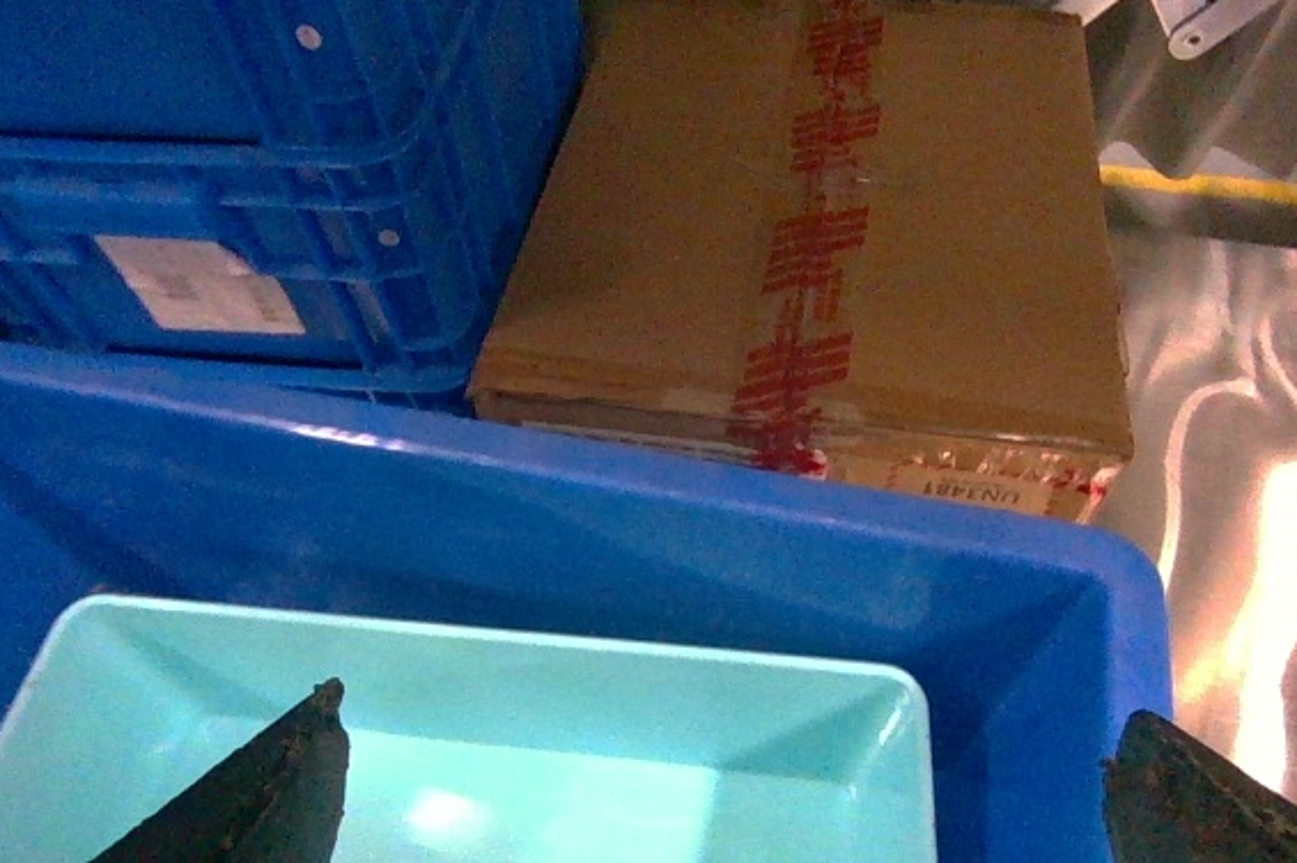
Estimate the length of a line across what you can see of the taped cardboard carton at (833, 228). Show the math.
Physical size: about 38.2 cm
Endpoints: (547, 181), (1116, 276)
Size in the image = sqrt((1116 - 547)^2 + (276 - 181)^2) = 577 px
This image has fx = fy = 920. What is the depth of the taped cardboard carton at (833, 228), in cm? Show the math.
Depth = focal length * physical size / size in the image = 920 * 38.2 / 577 = 60.9 cm
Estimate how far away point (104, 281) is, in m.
0.531
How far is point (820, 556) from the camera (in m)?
0.292
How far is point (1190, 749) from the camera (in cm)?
8.8
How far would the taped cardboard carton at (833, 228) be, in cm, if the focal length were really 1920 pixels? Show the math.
Depth = focal length * physical size / size in the image = 1920 * 38.2 / 577 = 127.1 cm
